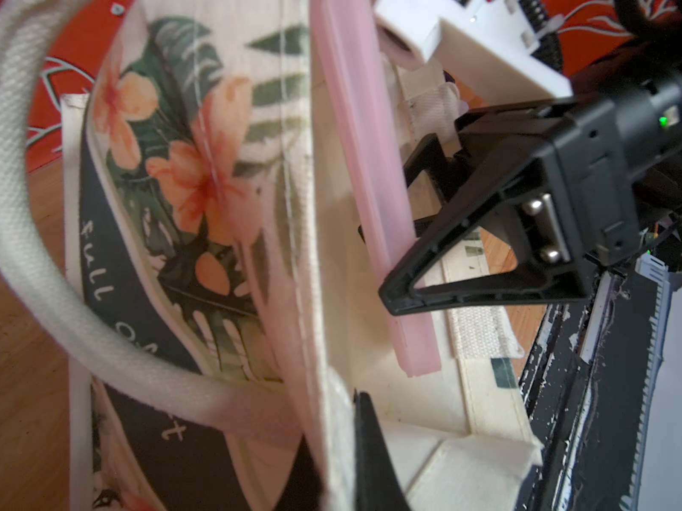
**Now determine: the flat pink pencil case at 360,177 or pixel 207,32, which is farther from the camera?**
flat pink pencil case at 360,177

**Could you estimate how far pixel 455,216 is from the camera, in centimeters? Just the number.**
10.8

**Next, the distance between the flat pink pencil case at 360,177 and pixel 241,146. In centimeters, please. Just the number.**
5.8

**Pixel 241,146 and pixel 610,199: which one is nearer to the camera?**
pixel 241,146

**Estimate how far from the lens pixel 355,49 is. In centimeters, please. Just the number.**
9.7

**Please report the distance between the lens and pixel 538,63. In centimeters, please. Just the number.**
11.6

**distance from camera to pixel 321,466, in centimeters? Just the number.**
6.3

